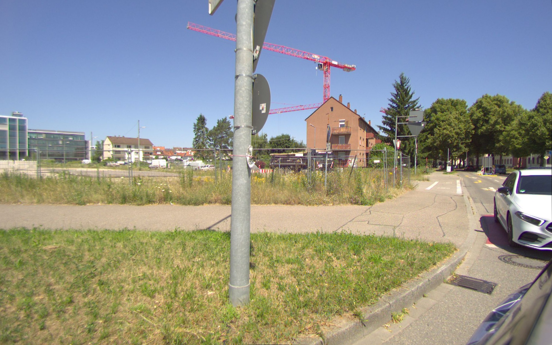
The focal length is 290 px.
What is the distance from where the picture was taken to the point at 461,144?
61386 mm

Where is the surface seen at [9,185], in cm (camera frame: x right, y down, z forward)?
(-973, 58, 1057)

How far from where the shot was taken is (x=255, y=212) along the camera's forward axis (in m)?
8.39

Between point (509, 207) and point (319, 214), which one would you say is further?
point (319, 214)

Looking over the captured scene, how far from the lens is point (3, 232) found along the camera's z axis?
5.61 meters

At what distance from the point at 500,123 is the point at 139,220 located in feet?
229

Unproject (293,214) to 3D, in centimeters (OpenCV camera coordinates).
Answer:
(59, 126, 813)

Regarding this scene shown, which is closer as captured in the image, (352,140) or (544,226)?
(544,226)

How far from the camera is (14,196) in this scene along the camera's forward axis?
10.1m

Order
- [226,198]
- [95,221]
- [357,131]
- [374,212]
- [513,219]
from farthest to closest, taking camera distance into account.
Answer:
1. [357,131]
2. [226,198]
3. [374,212]
4. [95,221]
5. [513,219]

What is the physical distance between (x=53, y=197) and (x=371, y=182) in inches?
472

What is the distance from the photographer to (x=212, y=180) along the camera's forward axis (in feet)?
36.4

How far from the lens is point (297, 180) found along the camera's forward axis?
1237 cm

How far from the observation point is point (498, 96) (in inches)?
2519

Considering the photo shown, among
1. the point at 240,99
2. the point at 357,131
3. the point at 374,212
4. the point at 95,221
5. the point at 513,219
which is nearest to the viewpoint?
the point at 240,99

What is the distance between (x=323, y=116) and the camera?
5141 cm

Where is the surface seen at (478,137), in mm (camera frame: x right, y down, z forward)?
(53774, -7904, 74344)

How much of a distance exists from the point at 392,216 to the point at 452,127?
7156 cm

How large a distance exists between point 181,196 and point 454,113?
68906 mm

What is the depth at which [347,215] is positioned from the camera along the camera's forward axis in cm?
822

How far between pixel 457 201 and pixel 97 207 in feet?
42.3

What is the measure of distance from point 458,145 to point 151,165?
7439 cm

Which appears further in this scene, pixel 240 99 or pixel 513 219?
pixel 513 219
